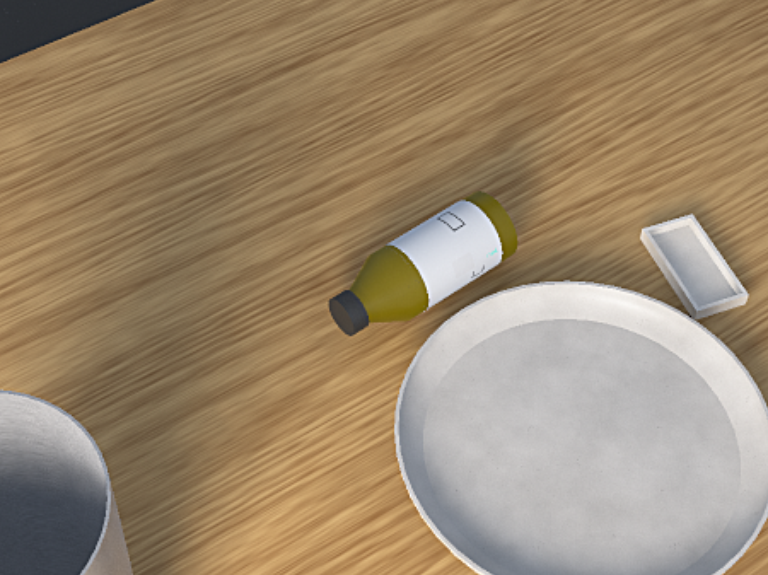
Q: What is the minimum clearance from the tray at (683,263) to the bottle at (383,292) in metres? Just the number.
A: 0.103
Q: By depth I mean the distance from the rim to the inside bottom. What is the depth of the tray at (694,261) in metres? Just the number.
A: 0.008
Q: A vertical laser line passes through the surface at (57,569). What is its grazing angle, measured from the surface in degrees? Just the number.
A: 2
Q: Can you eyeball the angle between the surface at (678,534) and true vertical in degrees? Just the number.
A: 90
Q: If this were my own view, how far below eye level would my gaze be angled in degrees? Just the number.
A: 52
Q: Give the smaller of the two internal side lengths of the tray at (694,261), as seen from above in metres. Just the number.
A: 0.036
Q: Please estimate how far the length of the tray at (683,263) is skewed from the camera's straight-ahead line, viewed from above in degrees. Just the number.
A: 22
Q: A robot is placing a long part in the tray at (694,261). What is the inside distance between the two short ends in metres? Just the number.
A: 0.076
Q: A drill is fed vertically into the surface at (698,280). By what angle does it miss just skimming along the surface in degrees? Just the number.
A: 90
